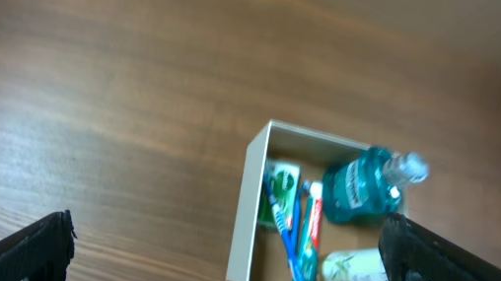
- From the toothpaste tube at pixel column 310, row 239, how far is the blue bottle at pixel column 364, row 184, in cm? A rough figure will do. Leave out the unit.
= 11
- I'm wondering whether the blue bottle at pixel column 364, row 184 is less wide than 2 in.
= No.
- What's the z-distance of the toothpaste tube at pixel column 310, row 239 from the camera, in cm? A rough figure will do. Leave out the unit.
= 43
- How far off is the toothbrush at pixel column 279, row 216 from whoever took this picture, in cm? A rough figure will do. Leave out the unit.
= 43
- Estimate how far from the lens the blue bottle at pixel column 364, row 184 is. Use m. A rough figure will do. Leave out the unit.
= 0.38
